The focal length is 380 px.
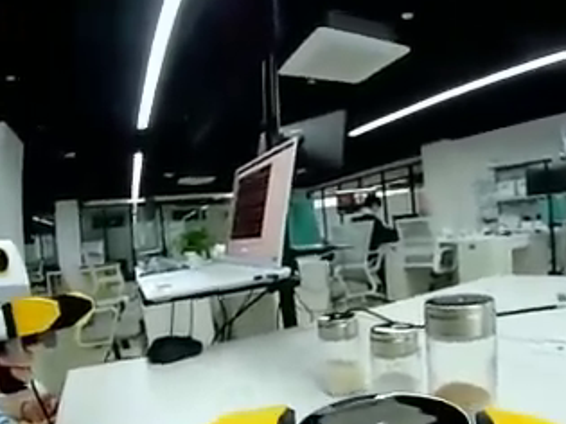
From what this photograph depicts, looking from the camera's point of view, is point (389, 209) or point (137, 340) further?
point (389, 209)

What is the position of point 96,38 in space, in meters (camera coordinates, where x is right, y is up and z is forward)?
(-1.791, 1.537, 2.884)

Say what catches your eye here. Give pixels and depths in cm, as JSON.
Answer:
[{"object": "monitor", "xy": [261, 196], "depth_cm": 81.2}]

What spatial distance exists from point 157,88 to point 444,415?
4339mm

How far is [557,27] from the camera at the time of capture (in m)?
2.691

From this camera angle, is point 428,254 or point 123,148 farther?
point 123,148

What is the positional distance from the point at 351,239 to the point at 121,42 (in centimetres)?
274.9

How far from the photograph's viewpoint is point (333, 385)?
38.9cm

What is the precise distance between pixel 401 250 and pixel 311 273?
207.5 centimetres

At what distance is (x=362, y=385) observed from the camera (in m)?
0.387

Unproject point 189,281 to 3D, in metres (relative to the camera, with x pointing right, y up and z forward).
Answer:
(-0.186, -0.128, 0.715)

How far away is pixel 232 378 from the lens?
0.485 metres

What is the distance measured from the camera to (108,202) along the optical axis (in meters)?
5.418

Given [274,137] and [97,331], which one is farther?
[97,331]

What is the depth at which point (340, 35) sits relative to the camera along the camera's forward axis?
2847 millimetres

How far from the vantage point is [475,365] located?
23.1 centimetres

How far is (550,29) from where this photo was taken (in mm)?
2752

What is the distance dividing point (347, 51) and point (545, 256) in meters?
3.026
